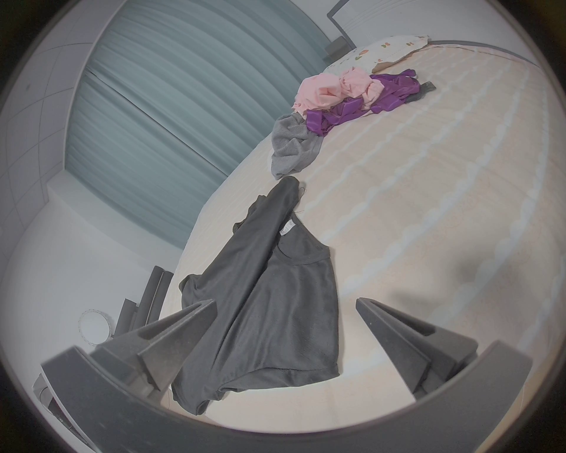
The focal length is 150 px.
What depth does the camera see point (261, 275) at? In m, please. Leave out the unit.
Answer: 0.251
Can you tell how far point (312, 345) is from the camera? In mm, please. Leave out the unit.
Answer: 133
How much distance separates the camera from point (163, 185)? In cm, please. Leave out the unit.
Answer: 154.3
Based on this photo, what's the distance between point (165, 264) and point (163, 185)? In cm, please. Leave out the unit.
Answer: 126.4
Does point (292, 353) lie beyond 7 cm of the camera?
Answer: yes
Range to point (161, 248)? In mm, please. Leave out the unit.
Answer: 2064
